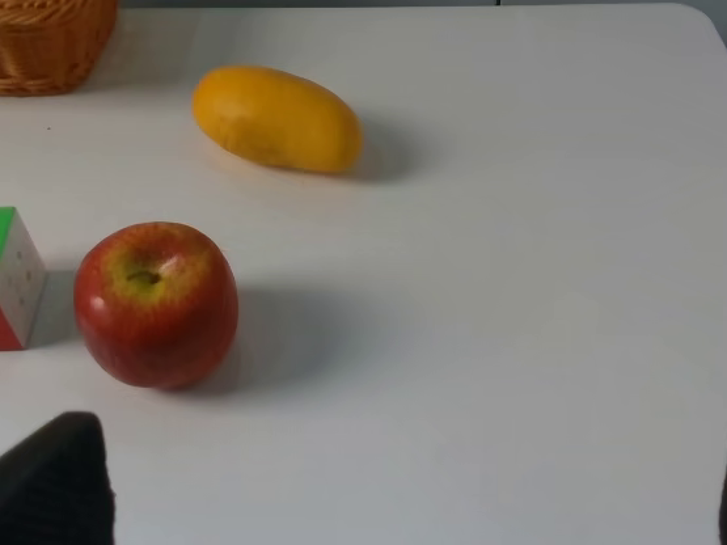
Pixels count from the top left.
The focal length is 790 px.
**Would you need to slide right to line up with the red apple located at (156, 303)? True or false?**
False.

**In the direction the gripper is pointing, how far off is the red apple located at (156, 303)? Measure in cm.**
23.1 centimetres.

